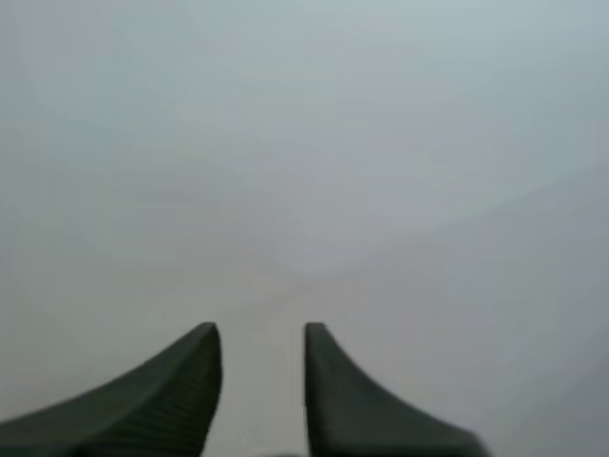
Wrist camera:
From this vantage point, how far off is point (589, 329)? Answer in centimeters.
33.8
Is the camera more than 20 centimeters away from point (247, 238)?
Yes
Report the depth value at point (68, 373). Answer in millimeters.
352
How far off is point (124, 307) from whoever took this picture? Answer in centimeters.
32.8
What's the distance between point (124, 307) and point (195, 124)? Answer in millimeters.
170
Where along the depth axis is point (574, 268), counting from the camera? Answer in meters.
0.318
